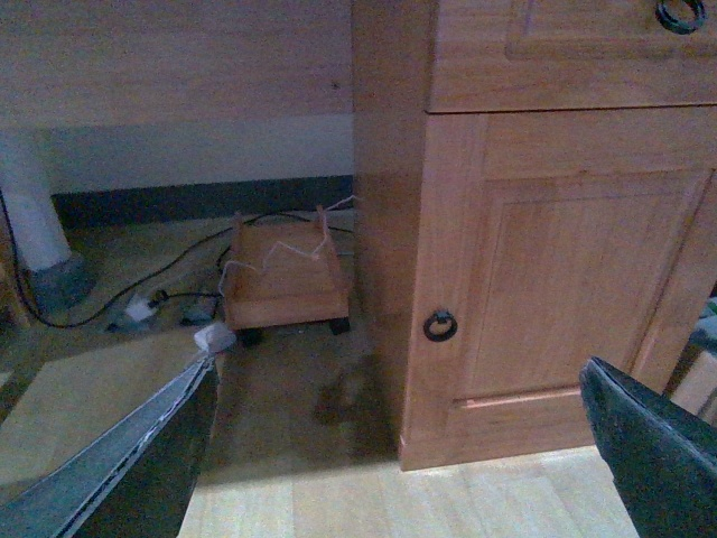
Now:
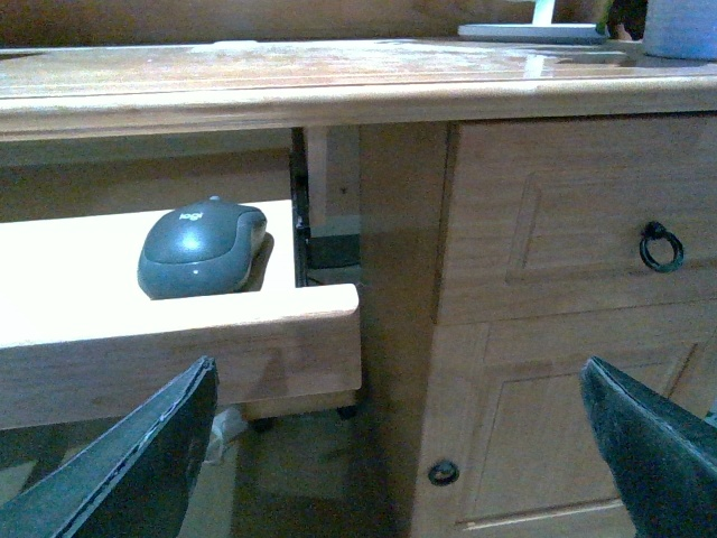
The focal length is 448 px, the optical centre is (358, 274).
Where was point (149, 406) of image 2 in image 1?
on the gripper
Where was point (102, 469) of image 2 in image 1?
on the gripper
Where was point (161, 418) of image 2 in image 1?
on the gripper
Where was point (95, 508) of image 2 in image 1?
on the gripper
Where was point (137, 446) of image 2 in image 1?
on the gripper
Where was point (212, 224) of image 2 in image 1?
moved
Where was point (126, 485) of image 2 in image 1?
on the gripper
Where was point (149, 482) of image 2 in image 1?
on the gripper
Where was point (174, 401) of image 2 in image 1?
on the gripper
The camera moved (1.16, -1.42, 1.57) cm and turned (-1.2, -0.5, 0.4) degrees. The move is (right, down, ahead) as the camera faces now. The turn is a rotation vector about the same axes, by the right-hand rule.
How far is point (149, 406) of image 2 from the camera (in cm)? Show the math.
Same point in image 1: it moves with the camera, so can't triangulate
Estimated depth ≈ 8.2 cm
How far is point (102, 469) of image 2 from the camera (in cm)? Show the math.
Same point in image 1: it moves with the camera, so can't triangulate
Estimated depth ≈ 6.7 cm
